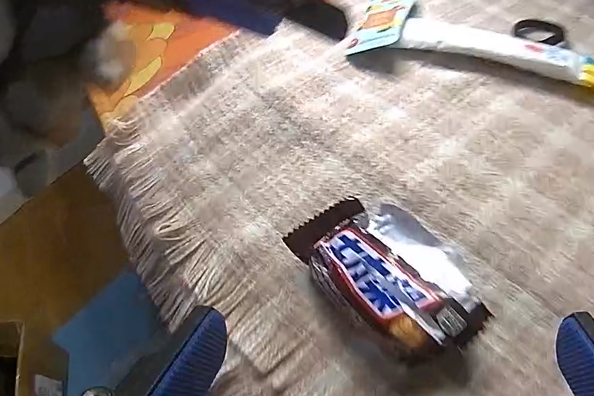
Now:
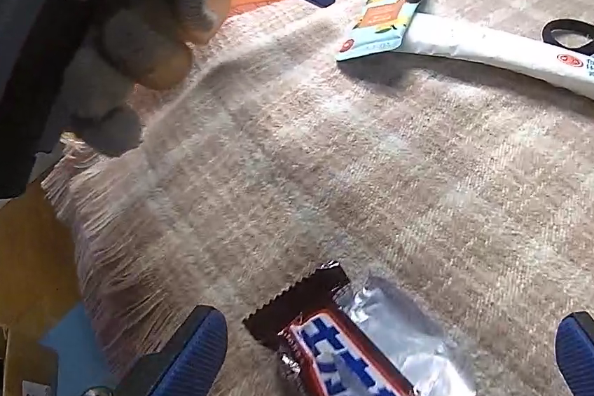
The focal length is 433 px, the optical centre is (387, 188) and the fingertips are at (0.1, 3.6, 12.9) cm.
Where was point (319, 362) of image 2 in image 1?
[345, 263]
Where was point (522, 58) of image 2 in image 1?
[495, 48]
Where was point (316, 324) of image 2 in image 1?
[341, 239]
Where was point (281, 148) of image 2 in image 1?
[305, 119]
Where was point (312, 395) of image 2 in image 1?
[341, 287]
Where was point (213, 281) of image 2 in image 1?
[253, 219]
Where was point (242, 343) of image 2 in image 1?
[279, 262]
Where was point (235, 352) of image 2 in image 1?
[273, 271]
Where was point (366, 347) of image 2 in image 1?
[382, 250]
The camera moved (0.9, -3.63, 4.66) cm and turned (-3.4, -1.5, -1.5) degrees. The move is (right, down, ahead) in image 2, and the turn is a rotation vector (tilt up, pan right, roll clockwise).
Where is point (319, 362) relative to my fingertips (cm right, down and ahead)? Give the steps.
Match in image 1: (345, 263)
Lens distortion: too large to triangulate
Depth by eye: about 13.0 cm
Right of the camera: about -2.2 cm
Down from the camera: about 5.6 cm
Offset = (right, down, depth) - fingertips = (-2.2, 5.6, 13.0) - (0.1, 3.6, 12.9) = (-2.3, 2.0, 0.1) cm
Between the fingers? no
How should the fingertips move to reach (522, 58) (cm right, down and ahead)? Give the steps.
Match in image 1: (495, 48)
Lens distortion: large, but it has little effect on this depth
Corrected for the turn = (495, 48) rotated by (3.4, 1.5, 1.5) degrees = (514, 21)
Parallax in y = 21 - 58 = -37 px
Pixels from centre = 21 - 188 = -167 px
Depth = (focal length * move down - pixels from centre * move ahead) / parallax = (433 * (-3.63) - (-167) * 4.66) / (-37) = (-1571.79 - (-778.22)) / (-37) = -793.57 / (-37) = 21.4 cm
Right of the camera: about 7.1 cm
Down from the camera: about -6.9 cm
Offset = (right, down, depth) - fingertips = (7.1, -6.9, 21.4) - (0.1, 3.6, 12.9) = (7.0, -10.5, 8.5) cm
Between the fingers? no
